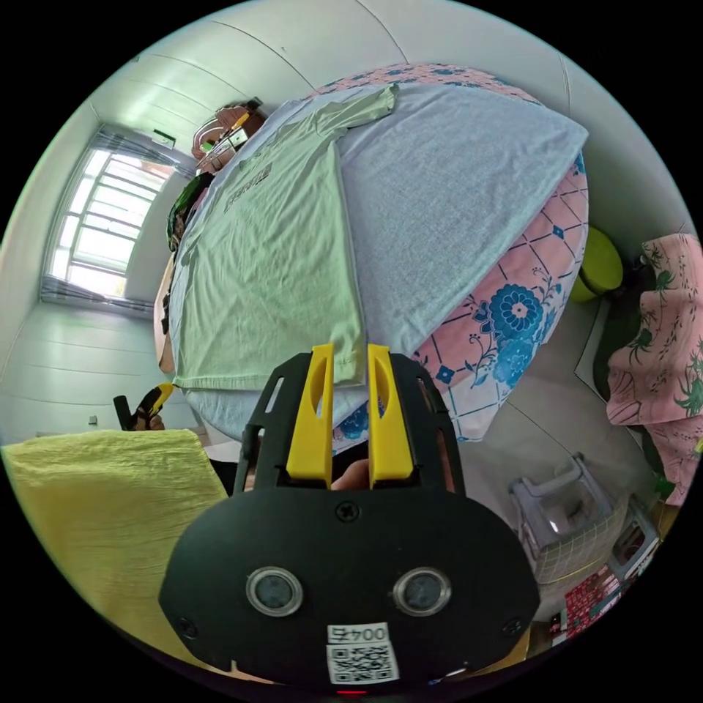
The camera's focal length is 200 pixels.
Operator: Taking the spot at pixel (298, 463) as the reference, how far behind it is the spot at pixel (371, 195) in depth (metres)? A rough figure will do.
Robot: 0.16 m
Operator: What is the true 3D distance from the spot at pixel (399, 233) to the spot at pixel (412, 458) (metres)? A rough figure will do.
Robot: 0.22 m
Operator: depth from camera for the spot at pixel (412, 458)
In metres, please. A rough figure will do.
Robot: 0.06 m
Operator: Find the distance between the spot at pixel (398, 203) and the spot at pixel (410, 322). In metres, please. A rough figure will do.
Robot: 0.16 m
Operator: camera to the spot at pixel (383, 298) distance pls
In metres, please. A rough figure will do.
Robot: 0.21 m
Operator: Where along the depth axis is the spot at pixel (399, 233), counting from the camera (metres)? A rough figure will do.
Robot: 0.20 m
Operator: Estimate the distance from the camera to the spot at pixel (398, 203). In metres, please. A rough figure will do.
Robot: 0.21 m
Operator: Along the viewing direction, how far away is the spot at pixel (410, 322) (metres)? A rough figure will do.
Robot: 0.19 m
